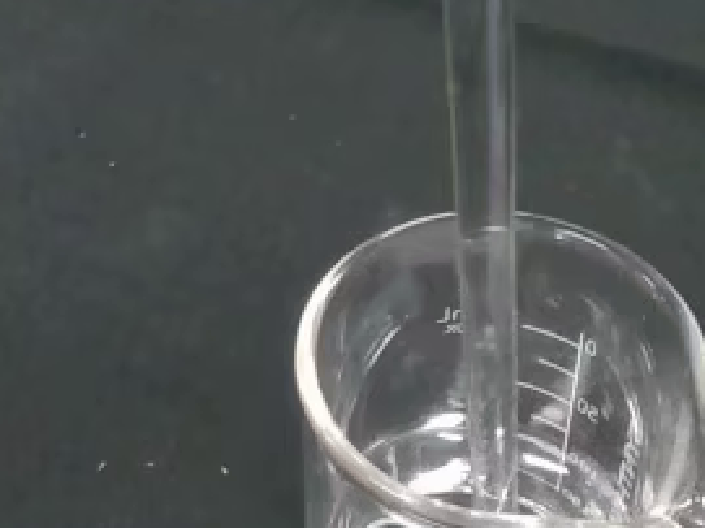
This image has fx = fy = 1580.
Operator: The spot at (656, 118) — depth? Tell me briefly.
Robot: 456 millimeters, roughly.
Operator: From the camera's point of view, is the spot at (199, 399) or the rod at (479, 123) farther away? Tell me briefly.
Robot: The rod at (479, 123), I'd say.
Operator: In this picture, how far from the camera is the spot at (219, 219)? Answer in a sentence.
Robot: The camera is 426 millimeters from the spot at (219, 219).
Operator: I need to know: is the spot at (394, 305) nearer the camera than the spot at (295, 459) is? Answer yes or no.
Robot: yes
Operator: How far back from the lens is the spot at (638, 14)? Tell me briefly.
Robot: Close to 488 millimeters.
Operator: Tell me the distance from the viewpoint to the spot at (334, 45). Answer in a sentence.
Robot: It's about 475 millimeters away.
